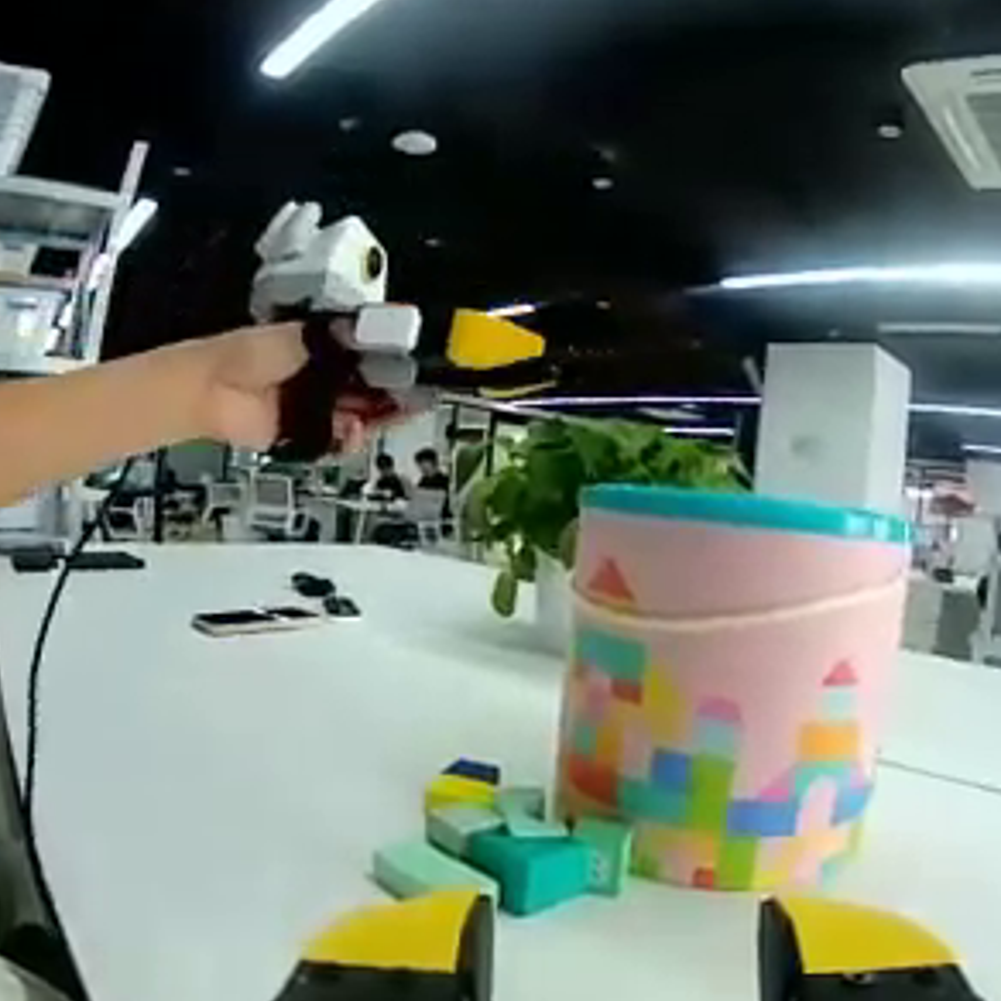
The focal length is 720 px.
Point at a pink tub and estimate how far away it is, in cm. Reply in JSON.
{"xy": [731, 694], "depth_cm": 33.7}
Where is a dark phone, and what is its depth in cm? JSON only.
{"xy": [262, 622], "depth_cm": 83.0}
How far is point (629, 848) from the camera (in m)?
0.348
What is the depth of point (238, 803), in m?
0.373
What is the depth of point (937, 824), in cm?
44.1
